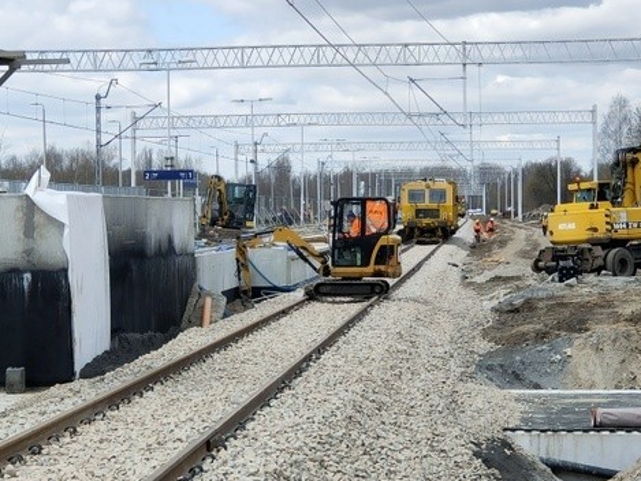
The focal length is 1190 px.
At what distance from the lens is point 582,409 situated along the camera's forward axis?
13.3 metres

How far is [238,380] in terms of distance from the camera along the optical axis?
14404mm

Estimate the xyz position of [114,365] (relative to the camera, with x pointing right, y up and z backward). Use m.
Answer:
(-3.39, -2.06, -19.42)

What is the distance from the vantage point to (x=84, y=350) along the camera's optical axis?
62.0 ft

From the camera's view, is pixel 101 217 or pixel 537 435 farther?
pixel 101 217

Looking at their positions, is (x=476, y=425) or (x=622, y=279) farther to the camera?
(x=622, y=279)

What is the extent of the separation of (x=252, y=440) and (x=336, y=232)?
16.5 m

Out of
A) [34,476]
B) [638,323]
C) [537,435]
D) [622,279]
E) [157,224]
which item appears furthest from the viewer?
[622,279]

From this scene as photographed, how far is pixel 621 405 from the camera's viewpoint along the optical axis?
13375 millimetres

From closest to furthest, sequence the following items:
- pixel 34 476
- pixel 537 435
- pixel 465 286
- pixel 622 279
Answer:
pixel 34 476
pixel 537 435
pixel 622 279
pixel 465 286

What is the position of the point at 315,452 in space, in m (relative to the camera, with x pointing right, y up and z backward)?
(-0.05, -1.79, -9.97)

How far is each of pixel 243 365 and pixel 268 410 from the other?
395 centimetres

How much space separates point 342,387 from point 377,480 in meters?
3.66

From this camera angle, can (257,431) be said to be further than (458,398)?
No

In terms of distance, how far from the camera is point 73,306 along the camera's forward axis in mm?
18360

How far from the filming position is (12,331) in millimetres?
18466

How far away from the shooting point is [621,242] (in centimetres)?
3117

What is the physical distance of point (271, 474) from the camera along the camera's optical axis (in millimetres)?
8971

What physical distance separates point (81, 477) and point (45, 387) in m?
9.37

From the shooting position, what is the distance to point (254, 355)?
16.8 metres

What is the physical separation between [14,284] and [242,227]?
41172mm

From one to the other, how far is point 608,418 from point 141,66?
106 feet

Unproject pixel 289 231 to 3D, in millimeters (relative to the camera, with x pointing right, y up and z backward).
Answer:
(-719, 202, -27096)
